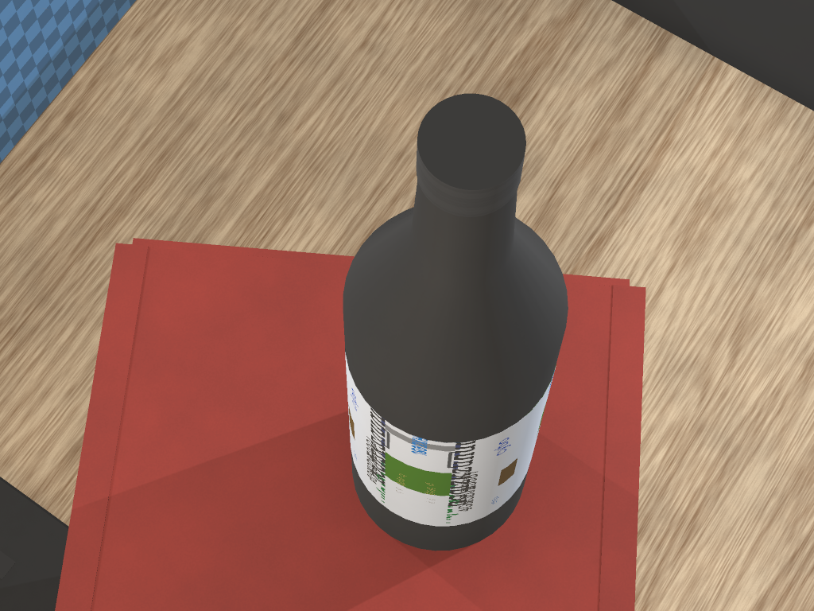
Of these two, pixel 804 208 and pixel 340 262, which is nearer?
pixel 340 262

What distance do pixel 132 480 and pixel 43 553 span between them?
22.56 inches

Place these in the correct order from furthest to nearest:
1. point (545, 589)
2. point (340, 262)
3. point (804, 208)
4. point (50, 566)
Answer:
point (804, 208), point (50, 566), point (340, 262), point (545, 589)

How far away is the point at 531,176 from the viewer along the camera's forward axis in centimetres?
142.6

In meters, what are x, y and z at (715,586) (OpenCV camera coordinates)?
(0.233, 0.212, 1.296)

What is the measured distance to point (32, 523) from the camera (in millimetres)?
1295

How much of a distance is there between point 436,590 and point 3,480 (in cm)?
66.3

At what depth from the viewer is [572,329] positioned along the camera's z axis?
0.775 meters

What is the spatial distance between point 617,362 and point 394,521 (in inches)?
5.16

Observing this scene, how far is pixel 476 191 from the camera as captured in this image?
1.532 ft

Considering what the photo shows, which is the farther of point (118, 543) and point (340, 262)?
point (340, 262)

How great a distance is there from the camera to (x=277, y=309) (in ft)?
2.550

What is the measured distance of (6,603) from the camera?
127.2 centimetres

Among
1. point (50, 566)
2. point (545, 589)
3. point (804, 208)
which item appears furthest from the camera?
point (804, 208)

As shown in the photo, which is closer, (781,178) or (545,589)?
(545,589)

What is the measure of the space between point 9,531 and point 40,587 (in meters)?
0.051

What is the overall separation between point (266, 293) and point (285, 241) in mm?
623

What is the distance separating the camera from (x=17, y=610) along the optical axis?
1.270 m

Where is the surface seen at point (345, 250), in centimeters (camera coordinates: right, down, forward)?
(-5.0, -4.5, 139.8)

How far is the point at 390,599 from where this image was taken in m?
0.727

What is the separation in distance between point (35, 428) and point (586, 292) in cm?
67.5

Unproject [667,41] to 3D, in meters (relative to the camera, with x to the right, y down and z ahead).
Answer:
(0.224, -0.227, 1.477)

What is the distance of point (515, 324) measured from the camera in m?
0.546
